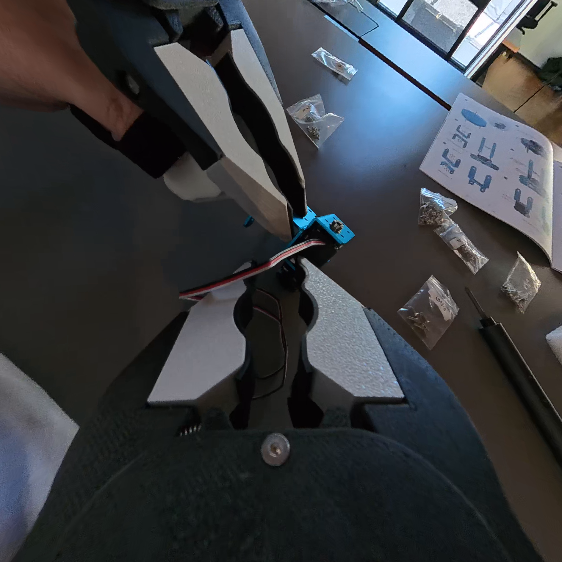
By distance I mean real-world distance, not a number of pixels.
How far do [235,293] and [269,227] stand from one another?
0.177 ft

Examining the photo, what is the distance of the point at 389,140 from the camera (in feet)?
1.015

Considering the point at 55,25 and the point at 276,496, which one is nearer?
the point at 276,496

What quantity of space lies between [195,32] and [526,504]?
1.182 ft

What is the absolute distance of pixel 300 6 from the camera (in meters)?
0.386

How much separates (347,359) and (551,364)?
0.299m

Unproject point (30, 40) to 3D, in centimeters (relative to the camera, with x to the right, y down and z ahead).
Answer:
(-9.6, -9.2, 9.2)

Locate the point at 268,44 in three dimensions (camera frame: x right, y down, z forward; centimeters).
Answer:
(-1.6, -30.8, 31.5)

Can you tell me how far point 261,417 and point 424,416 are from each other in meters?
0.111

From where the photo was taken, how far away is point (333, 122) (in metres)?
0.261

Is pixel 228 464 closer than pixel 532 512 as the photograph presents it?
Yes

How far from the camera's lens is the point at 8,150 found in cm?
16.5

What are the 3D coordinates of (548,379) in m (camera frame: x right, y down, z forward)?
(0.252, 0.093, 0.227)

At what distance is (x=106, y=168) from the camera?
0.594 feet

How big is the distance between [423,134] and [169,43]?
1.203ft

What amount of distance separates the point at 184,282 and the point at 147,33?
121 mm

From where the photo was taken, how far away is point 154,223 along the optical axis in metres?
0.175

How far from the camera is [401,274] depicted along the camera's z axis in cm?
22.6

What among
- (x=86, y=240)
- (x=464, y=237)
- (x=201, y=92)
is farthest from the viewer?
(x=464, y=237)

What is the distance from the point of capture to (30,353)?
0.416 feet

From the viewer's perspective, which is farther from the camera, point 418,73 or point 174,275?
point 418,73

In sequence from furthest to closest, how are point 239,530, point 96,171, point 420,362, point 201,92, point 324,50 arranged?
1. point 324,50
2. point 96,171
3. point 201,92
4. point 420,362
5. point 239,530

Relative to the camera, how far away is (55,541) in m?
0.041
